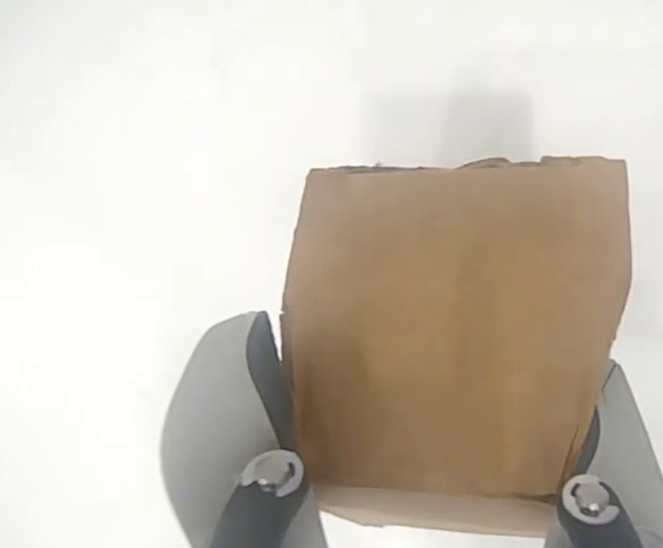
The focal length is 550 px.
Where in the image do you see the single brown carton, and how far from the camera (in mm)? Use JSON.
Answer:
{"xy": [466, 261], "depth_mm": 112}

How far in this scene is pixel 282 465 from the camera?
0.09m

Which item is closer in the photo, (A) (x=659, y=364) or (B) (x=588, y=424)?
(B) (x=588, y=424)

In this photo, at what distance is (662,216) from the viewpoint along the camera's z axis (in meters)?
0.20

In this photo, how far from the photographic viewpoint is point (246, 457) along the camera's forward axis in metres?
0.10

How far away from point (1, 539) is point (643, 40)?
1.643 ft

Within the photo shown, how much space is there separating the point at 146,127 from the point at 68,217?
0.07 m

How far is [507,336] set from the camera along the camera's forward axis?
10.4 cm

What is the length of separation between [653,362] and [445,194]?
15.6 cm

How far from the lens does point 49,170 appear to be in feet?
1.02

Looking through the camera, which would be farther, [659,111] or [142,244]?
[142,244]

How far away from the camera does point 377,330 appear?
114 millimetres

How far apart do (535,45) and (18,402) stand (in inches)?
13.86

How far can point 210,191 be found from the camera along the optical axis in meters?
0.28

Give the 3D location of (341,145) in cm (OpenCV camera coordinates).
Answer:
(0.5, -5.4, 24.9)

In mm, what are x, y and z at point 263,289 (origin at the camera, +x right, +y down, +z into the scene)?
(-32, 8, 279)

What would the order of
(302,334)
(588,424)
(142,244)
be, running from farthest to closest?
(142,244) > (302,334) > (588,424)

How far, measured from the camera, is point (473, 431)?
10.2 cm
